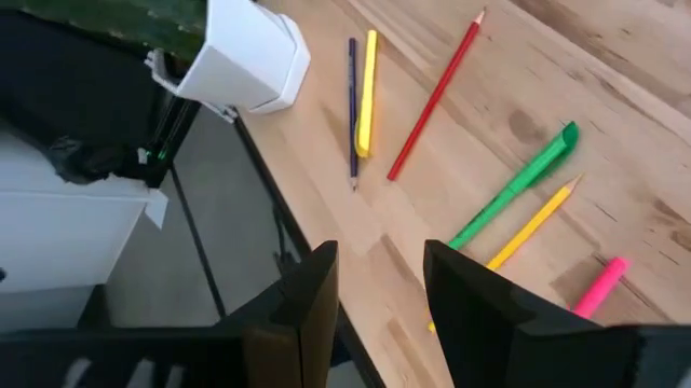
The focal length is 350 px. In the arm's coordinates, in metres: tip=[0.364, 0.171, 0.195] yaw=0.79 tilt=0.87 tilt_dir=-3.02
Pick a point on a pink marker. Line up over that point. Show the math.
Pink marker: at (618, 265)
Where the gripper would land: (553, 247)
Error right in the picture ≈ 0.037 m
Error up in the picture ≈ -0.011 m
Picture right, in the arm's axes = (cos(yaw), sin(yaw)) = (cos(0.79), sin(0.79)) = (0.704, 0.710)
Picture up, in the arm's axes = (-sin(yaw), cos(yaw)) = (-0.710, 0.704)
Move = error right · picture right + error up · picture up = 0.037 · (0.704, 0.710) + (-0.011) · (-0.710, 0.704) = (0.034, 0.019) m
Goal = tip + move = (0.364, 0.171) + (0.034, 0.019) = (0.398, 0.190) m
Distance to move = √(0.034² + 0.019²) = 0.039 m
Lined up before moving (within 0.02 m)? 0.039 ≥ 0.02, so no
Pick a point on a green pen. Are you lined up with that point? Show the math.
Green pen: at (545, 162)
Where the gripper would land: (553, 247)
Error right in the picture ≈ 0.002 m
Error up in the picture ≈ 0.062 m
Picture right, in the arm's axes = (cos(yaw), sin(yaw)) = (cos(0.79), sin(0.79)) = (0.704, 0.710)
Picture up, in the arm's axes = (-sin(yaw), cos(yaw)) = (-0.710, 0.704)
Move = error right · picture right + error up · picture up = 0.002 · (0.704, 0.710) + 0.062 · (-0.710, 0.704) = (-0.043, 0.045) m
Goal = tip + move = (0.364, 0.171) + (-0.043, 0.045) = (0.321, 0.216) m
Distance to move = √((-0.043)² + 0.045²) = 0.062 m
Lined up (within 0.02 m)? 0.062 ≥ 0.02, so no
